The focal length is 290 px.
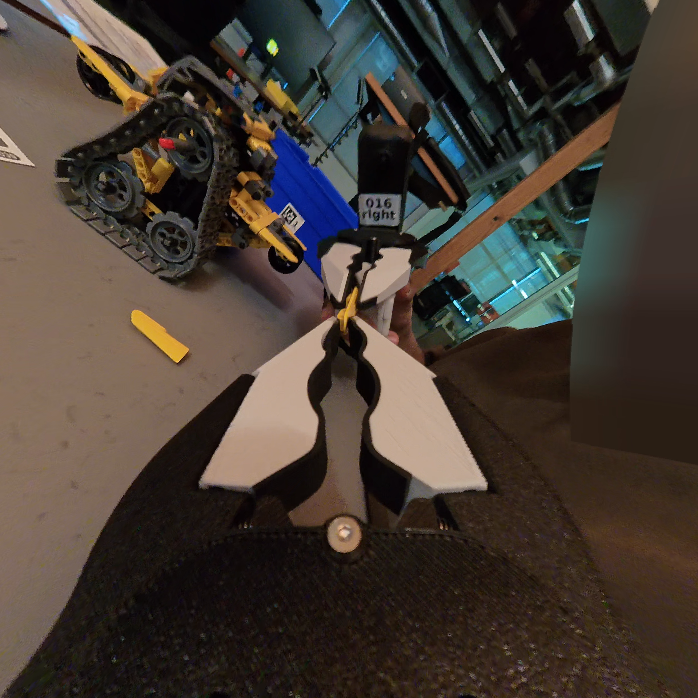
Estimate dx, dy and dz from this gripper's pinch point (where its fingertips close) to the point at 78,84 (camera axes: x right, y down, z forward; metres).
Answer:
(-0.276, -0.256, 0.146)

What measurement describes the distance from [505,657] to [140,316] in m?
0.214

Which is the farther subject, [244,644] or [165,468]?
[165,468]

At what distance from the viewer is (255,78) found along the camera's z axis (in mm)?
2958

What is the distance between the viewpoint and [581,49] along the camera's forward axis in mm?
2062

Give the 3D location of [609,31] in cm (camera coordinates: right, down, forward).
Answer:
(163.8, -199.6, 183.9)

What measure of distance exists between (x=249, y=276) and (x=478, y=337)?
1.091 ft

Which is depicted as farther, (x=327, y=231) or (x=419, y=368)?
(x=327, y=231)

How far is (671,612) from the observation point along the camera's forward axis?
0.139m

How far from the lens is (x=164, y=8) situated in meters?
1.411

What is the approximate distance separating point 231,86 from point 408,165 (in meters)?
0.140

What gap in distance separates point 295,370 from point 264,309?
23.4cm

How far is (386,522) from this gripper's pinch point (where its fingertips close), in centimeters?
17.9

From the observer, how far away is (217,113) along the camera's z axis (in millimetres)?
202

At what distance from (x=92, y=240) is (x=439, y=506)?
0.842 feet

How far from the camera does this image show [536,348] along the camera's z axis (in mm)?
324

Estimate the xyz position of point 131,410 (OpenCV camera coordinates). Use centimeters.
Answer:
(-11.2, 3.2, 15.1)

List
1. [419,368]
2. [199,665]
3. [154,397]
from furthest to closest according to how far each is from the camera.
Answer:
[154,397], [419,368], [199,665]

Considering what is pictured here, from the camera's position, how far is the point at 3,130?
19.4 centimetres

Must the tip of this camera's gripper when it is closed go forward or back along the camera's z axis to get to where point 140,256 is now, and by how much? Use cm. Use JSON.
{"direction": "forward", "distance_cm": 6.5}

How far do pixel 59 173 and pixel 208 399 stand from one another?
17.2 cm

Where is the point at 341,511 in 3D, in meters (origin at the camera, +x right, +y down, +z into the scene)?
(-0.005, 0.124, 0.222)

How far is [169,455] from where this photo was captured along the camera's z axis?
0.070 meters

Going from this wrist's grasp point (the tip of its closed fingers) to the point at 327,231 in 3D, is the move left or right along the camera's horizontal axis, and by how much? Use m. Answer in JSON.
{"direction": "left", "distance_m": 0.036}

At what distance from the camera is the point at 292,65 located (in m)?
4.354

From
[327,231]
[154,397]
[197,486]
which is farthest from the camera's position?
[327,231]

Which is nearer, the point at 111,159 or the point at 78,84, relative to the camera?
the point at 111,159
